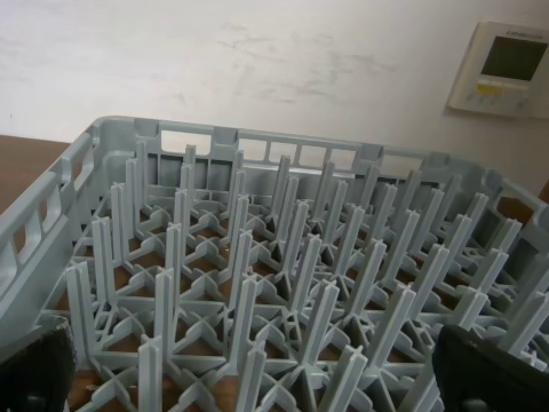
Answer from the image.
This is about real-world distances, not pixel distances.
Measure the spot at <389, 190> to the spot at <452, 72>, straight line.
roughly 11.3 inches
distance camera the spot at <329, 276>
It's roughly 14.9 inches from the lens.
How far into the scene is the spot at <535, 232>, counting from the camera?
16.3 inches, roughly.
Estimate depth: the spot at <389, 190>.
I'd say 16.8 inches.
